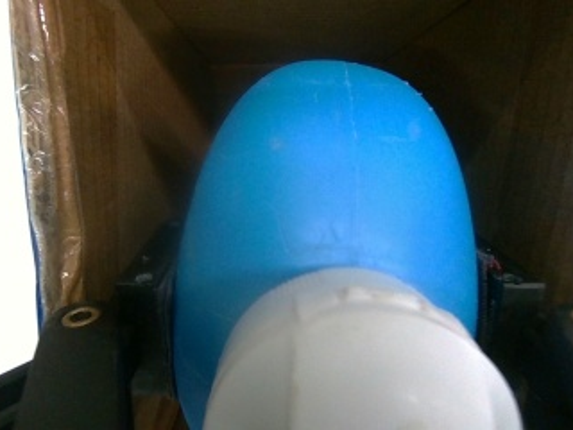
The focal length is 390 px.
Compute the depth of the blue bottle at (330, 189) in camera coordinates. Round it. 7 centimetres
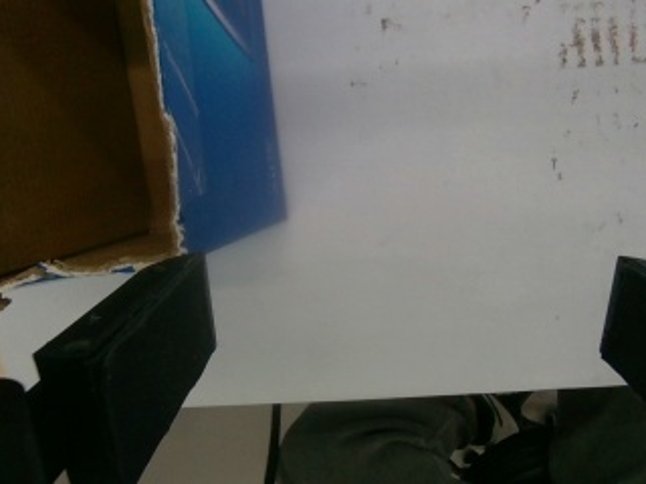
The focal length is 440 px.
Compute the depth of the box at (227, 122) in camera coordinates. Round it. 20 centimetres
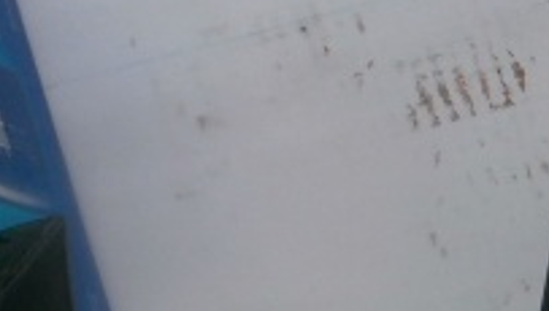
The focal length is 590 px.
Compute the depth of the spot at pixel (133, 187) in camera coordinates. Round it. 32 centimetres
